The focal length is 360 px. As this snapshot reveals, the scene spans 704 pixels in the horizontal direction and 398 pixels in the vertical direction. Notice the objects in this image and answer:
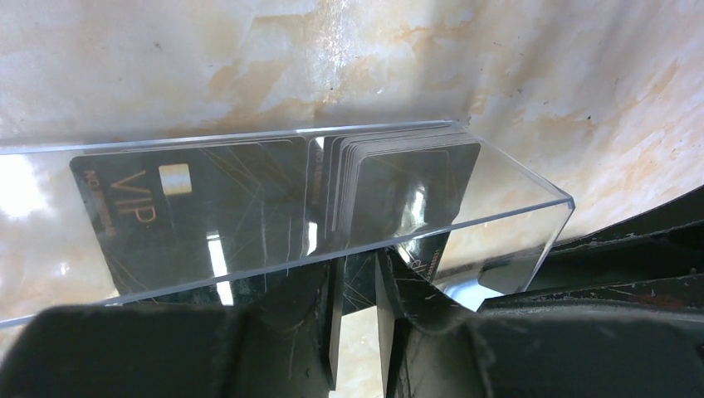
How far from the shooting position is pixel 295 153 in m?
0.140

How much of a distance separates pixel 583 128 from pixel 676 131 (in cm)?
10.5

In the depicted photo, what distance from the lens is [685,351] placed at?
3.0 cm

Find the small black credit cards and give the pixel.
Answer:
(411, 186)

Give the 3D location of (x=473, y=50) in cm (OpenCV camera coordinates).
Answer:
(4.5, -5.8, 14.0)

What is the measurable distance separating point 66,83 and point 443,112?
0.128 metres

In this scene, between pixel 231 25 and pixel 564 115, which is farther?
pixel 564 115

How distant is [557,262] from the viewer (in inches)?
5.58

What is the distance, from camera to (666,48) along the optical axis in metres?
0.188

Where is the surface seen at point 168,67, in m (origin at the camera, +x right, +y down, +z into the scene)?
(-0.054, -0.037, 0.101)

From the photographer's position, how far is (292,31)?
10.9 centimetres

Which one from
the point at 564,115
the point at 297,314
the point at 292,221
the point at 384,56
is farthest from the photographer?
the point at 564,115

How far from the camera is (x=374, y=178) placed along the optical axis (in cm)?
14.5

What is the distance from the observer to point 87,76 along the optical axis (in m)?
0.095

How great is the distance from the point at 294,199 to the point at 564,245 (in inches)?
4.32

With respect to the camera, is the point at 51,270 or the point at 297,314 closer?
the point at 297,314

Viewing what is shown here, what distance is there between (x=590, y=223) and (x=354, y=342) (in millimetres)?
204

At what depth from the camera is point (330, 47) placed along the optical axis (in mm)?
117
